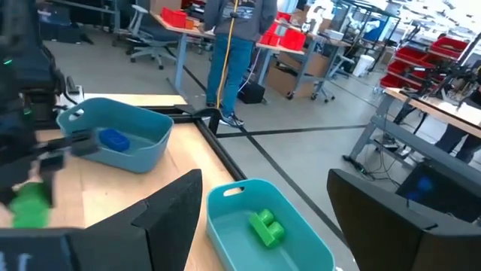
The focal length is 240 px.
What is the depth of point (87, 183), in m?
0.444
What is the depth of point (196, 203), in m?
0.094
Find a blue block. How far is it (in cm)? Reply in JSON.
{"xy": [113, 138], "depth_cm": 53.6}
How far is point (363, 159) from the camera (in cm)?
256.9
